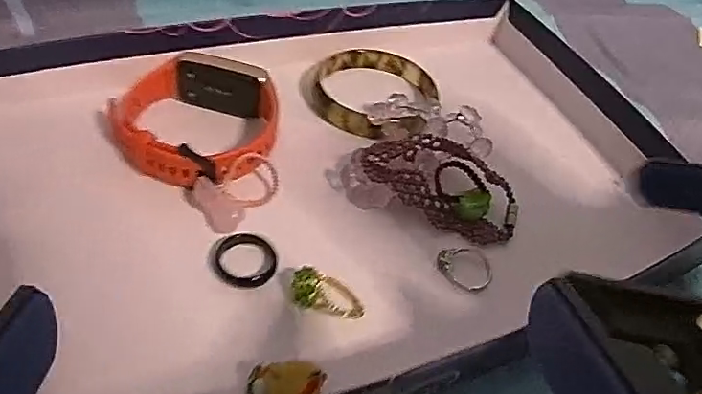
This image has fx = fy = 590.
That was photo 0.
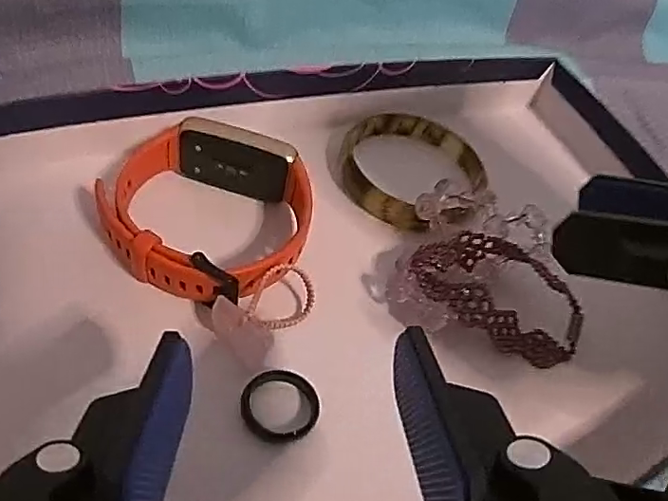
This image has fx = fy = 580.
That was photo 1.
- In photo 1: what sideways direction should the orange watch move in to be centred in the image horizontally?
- right
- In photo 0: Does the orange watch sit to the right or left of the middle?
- left
